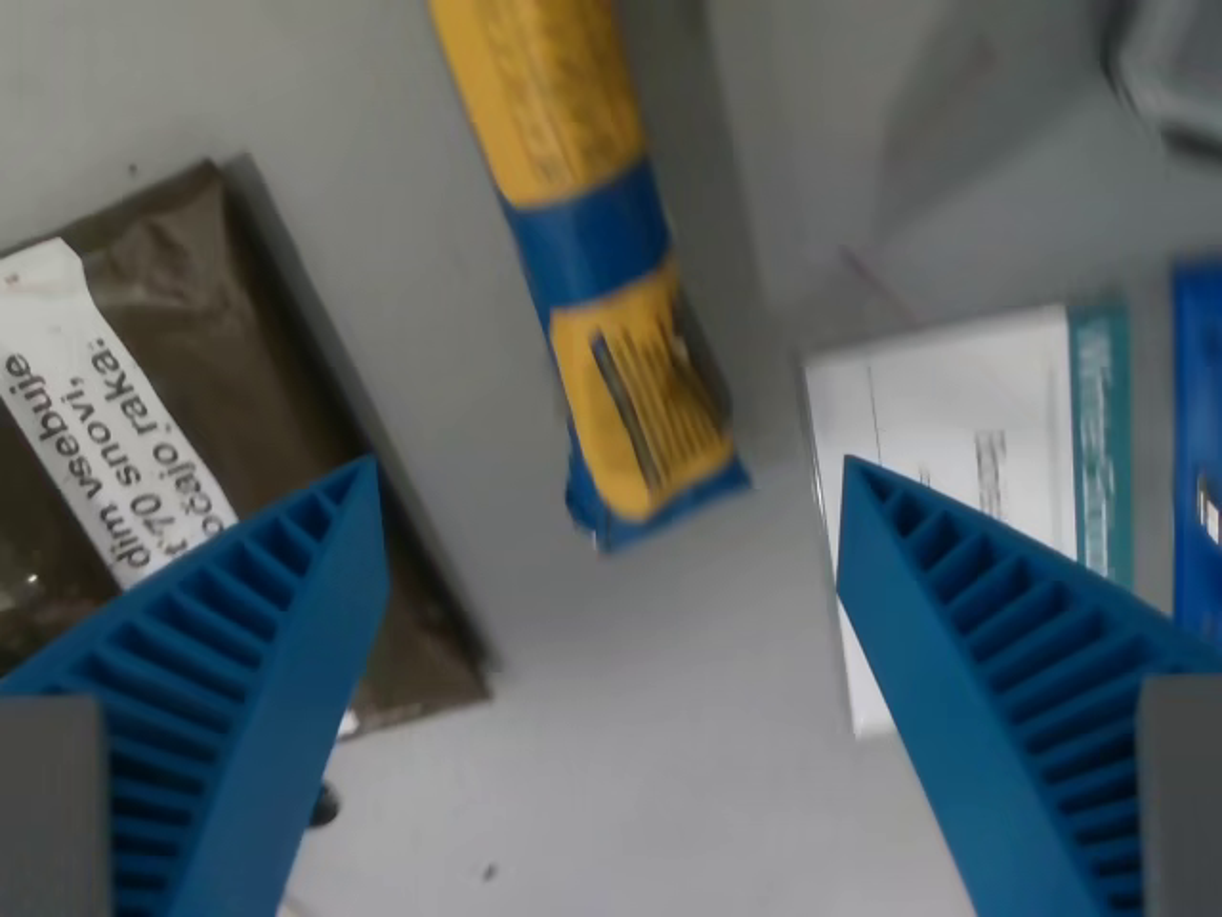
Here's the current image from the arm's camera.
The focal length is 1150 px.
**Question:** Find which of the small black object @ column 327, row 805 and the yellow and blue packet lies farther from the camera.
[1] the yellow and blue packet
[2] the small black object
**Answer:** [2] the small black object

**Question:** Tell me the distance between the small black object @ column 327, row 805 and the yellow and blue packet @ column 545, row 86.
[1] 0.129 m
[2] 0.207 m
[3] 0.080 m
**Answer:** [2] 0.207 m

